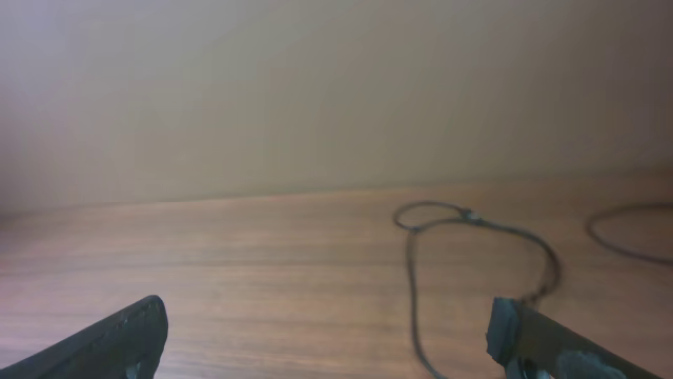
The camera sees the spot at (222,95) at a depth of 0.625 m.
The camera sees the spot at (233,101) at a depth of 0.627 m.
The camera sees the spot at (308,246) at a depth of 0.489 m.
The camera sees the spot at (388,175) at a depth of 0.634 m.
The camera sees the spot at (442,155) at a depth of 0.598 m.
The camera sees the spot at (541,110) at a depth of 0.538 m.
